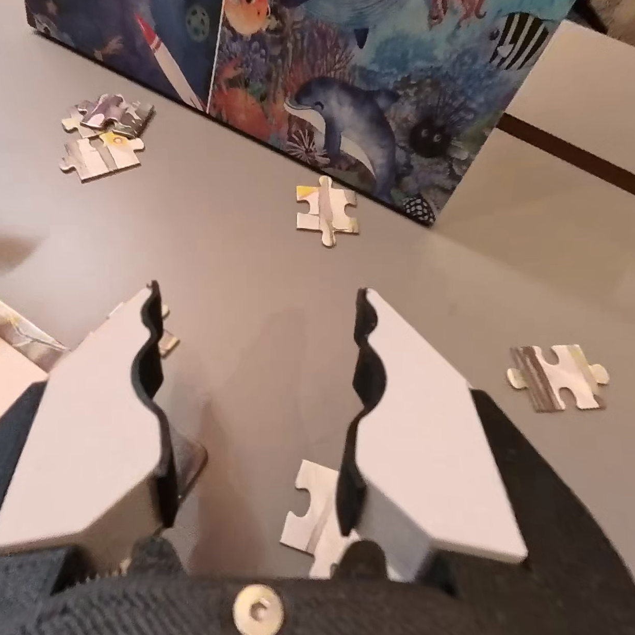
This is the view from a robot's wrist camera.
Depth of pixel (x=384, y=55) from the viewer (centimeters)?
20.4 centimeters

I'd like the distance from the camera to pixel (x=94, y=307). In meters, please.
0.179 meters

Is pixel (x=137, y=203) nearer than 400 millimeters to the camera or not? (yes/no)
Yes

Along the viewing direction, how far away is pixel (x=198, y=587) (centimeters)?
5.0 centimeters

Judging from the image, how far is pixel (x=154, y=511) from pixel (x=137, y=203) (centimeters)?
18.7 centimeters

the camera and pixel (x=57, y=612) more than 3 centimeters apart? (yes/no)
Yes

